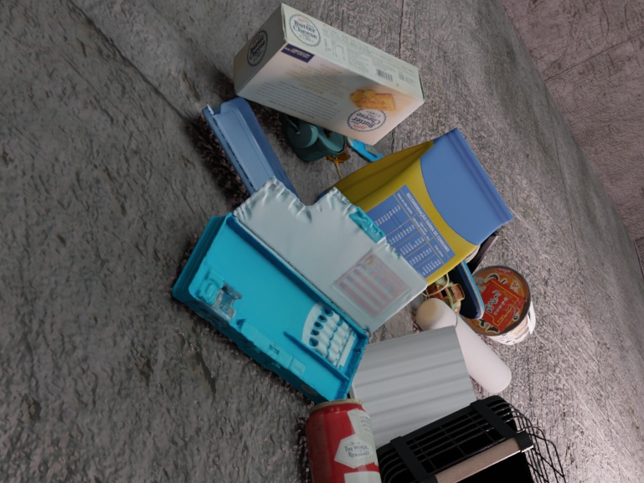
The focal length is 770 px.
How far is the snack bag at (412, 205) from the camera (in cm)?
97.1
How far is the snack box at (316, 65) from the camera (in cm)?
91.1
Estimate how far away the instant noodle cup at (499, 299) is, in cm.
131.8
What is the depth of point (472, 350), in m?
1.144
